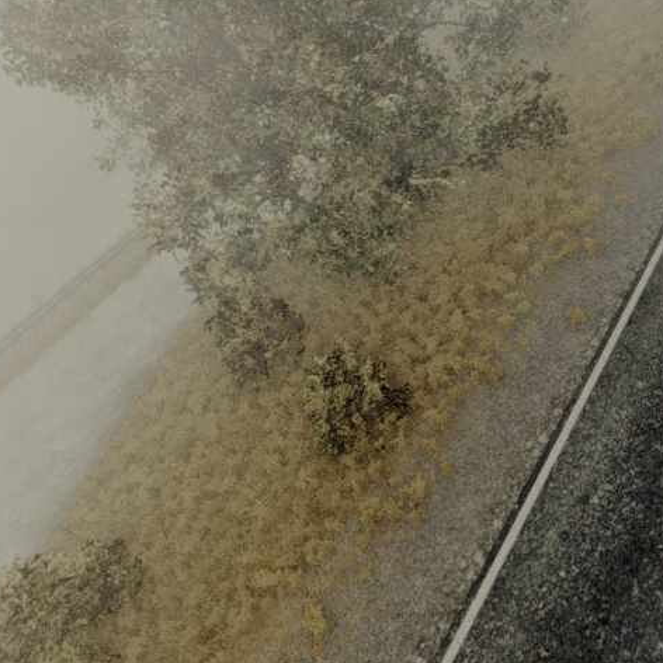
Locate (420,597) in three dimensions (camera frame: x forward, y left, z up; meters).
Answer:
(9.06, -1.81, -5.38)

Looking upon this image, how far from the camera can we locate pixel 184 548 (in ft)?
40.8

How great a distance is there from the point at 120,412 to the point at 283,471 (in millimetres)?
9855

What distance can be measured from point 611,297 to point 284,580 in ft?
35.7

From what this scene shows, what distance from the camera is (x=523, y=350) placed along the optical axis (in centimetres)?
1168

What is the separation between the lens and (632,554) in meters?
7.71

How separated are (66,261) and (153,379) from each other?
26.9 meters

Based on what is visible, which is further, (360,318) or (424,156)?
(360,318)

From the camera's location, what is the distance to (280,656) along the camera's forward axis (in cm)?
960

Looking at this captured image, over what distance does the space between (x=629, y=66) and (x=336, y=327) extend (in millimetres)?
17025

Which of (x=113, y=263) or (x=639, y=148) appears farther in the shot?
(x=113, y=263)

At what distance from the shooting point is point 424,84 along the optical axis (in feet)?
42.6

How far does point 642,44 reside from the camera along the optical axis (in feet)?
61.8

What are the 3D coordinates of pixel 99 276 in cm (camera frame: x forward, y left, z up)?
(3042, 1543, 369)

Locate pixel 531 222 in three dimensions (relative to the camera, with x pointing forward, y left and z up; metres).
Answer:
(15.07, -6.83, 3.70)

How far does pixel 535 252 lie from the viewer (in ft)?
46.1

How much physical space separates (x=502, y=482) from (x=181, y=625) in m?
8.52

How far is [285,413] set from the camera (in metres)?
14.6

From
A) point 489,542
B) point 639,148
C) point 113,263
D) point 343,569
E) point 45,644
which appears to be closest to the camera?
point 489,542

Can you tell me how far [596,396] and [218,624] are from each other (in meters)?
10.2

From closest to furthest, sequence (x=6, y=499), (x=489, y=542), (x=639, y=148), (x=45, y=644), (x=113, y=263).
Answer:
(x=489, y=542) < (x=45, y=644) < (x=639, y=148) < (x=6, y=499) < (x=113, y=263)

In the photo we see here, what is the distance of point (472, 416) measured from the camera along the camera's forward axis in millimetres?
11224

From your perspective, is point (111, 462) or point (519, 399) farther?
point (111, 462)
